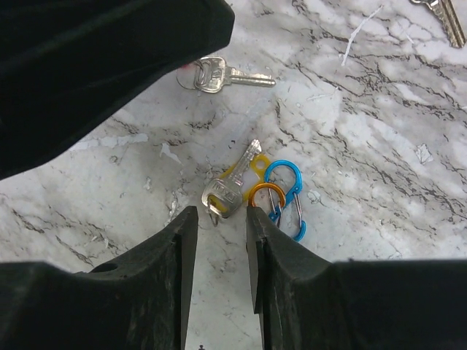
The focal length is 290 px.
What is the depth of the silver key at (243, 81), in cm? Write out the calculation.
Actual size ~ 4.7 cm
Endpoints: (199, 71), (268, 87)
Apparent size = sqrt((268 - 199)**2 + (87 - 71)**2) = 71 px
Depth = focal length * actual size / apparent size = 290 * 4.7 / 71 = 19.2 cm
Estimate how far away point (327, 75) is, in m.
0.18
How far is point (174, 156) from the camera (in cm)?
19.2
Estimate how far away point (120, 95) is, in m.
0.08
